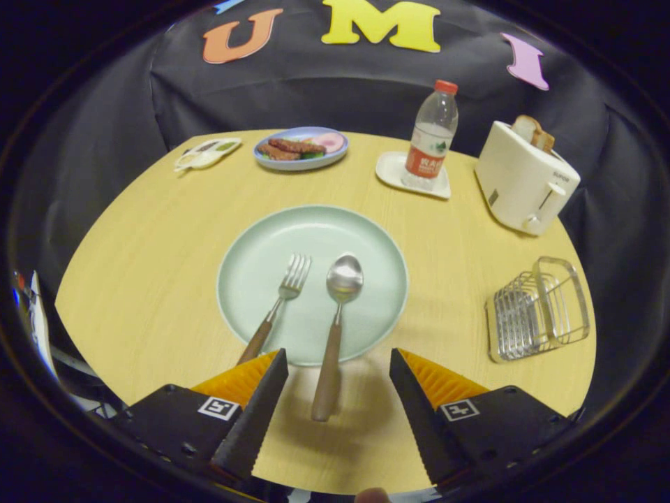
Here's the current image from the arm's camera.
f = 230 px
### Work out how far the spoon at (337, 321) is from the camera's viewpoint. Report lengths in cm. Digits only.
19.9

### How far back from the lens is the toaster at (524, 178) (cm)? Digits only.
22.9

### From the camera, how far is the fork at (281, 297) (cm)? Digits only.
22.0

